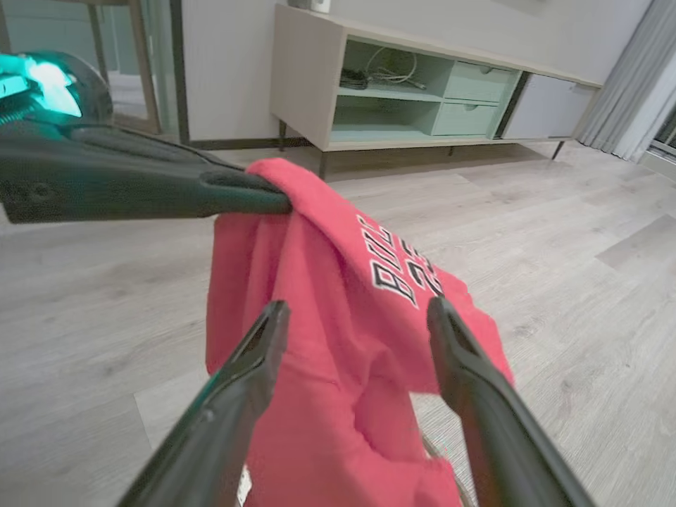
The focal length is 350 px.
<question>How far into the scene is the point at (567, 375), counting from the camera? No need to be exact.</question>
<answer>Close to 0.83 m.</answer>
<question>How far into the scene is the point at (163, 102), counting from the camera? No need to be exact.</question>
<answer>Close to 1.42 m.</answer>
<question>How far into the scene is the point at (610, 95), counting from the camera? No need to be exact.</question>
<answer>Close to 2.98 m.</answer>
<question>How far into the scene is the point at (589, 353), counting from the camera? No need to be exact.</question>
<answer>Close to 0.91 m.</answer>
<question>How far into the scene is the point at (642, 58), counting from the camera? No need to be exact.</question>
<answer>Close to 2.76 m.</answer>
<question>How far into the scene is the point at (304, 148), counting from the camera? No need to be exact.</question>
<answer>Close to 1.67 m.</answer>
